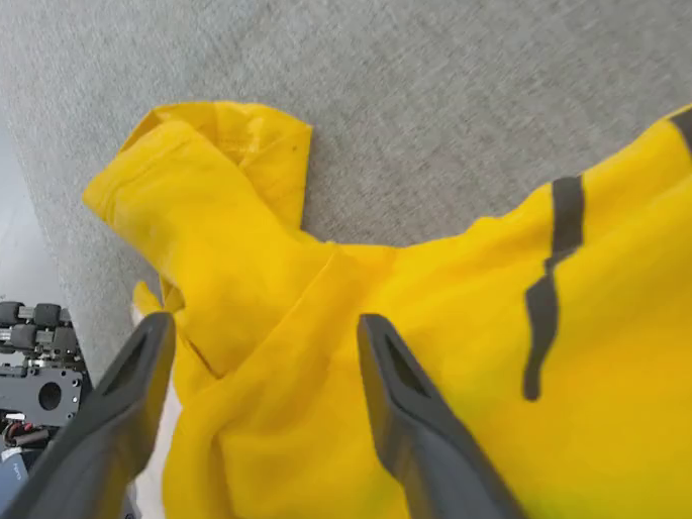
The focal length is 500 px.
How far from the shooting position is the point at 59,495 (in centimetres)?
6.0

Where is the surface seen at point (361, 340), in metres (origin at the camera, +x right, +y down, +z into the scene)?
(0.003, 0.017, 0.105)

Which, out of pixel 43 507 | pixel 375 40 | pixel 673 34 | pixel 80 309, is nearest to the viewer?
pixel 43 507

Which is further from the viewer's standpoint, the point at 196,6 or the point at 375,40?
the point at 196,6

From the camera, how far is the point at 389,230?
0.493 ft

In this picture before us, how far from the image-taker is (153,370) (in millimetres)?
84

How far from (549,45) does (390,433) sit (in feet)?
0.393

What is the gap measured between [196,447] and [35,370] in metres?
0.386

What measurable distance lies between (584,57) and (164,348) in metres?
0.134

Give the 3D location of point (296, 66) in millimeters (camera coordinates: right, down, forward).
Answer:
(-17, -67, 172)

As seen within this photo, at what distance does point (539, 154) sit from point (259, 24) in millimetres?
109

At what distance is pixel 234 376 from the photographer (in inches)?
4.49

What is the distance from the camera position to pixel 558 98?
14.5cm

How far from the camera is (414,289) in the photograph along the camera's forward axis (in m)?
0.129

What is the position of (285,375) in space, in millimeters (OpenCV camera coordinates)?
(-14, 27, 115)

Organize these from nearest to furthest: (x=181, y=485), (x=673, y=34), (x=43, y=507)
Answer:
(x=43, y=507)
(x=181, y=485)
(x=673, y=34)

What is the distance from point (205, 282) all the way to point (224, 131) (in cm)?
6.5

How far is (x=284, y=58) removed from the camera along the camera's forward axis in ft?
0.573

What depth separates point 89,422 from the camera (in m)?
0.072

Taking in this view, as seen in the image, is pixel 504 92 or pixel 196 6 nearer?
pixel 504 92

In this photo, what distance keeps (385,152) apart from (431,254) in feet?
0.130

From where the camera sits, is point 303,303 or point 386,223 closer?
point 303,303

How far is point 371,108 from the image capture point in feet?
0.524
